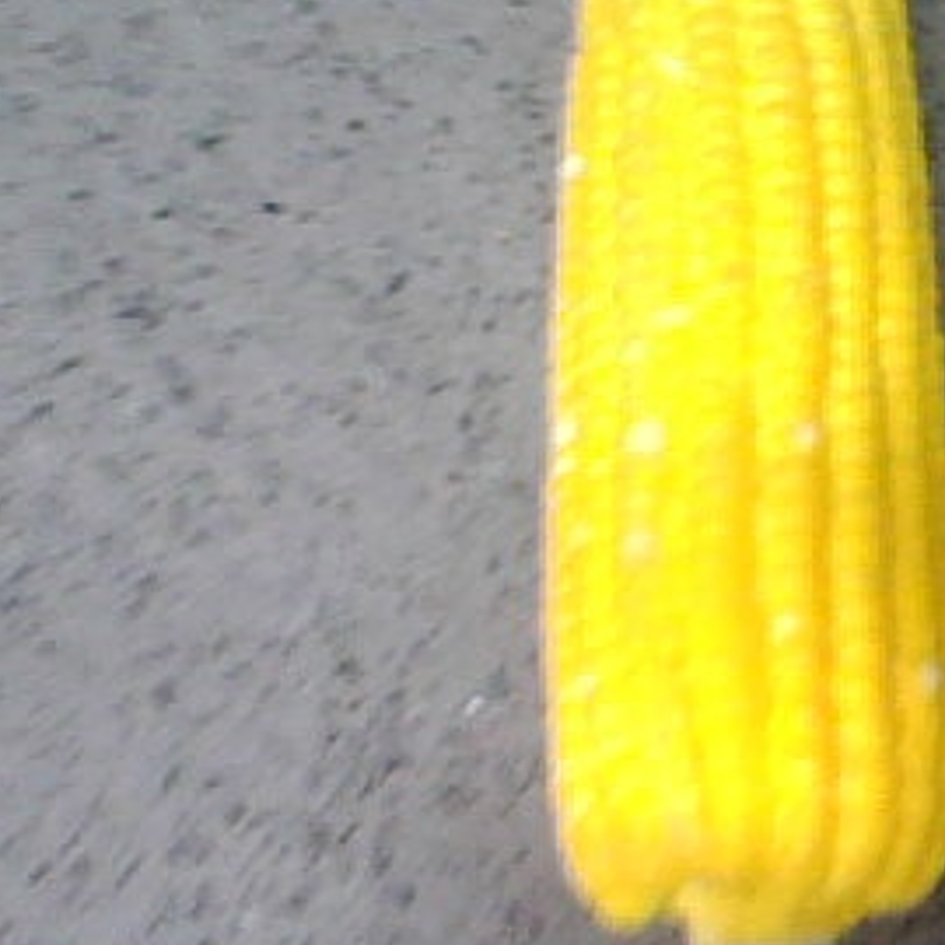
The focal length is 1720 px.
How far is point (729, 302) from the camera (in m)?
0.203
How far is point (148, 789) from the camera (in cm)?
23.3
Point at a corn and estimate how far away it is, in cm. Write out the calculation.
Position in the image: (754, 586)
Edges: (554, 386), (943, 386)
Apparent size = 943 − 554 = 389 px
Real size ≈ 4.7 cm
Depth = focal length × real size / apparent size = 1720 × 4.7 / 389 = 20.8 cm
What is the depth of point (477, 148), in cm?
25.6
